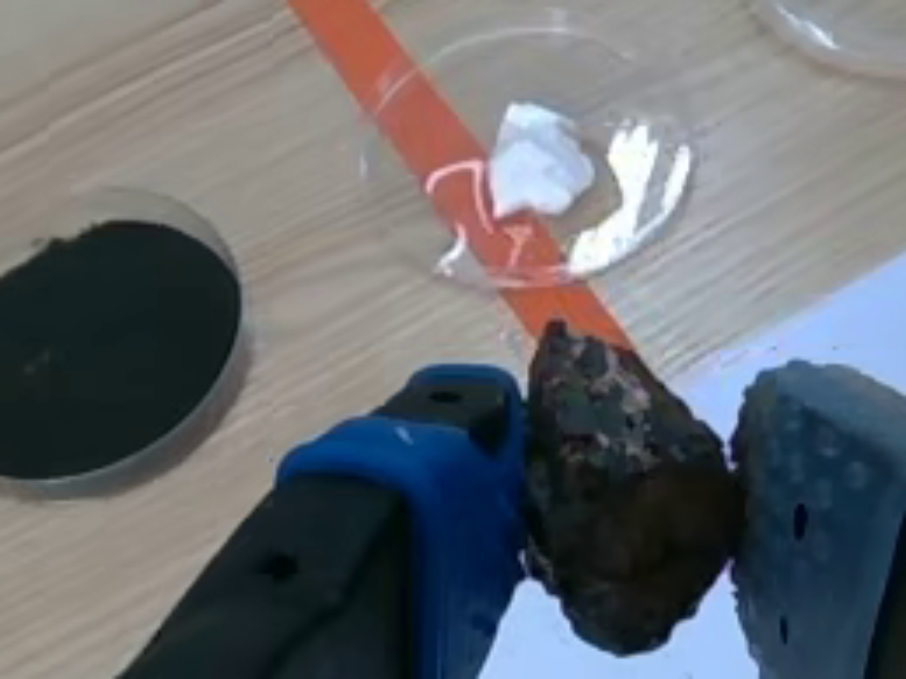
Query: Which has the narrower real-world width, the mineral or the iron filings?
A: the mineral B: the iron filings
Result: A
Query: Camera-relative depth: does the mineral move closer or farther to get to the iron filings?
A: farther B: closer
Result: A
Query: Which direction, right or left, gets the mineral over to the iron filings?
A: right B: left
Result: B
Query: To get the iron filings to the mineral, which way does it have to go in the frame: down or up?
A: up B: down
Result: B
